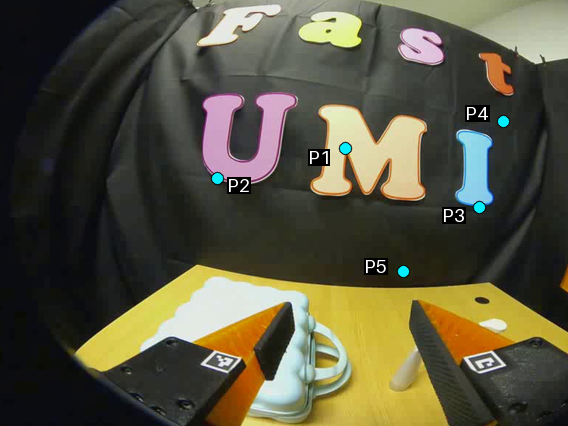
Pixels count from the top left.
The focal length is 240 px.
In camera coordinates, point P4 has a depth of 0.503 metres.
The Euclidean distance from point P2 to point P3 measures 0.855 metres.
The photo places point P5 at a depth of 0.652 metres.
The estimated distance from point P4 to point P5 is 0.740 metres.
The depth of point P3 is 0.561 metres.
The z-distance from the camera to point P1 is 0.620 metres.
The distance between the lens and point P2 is 0.710 metres.
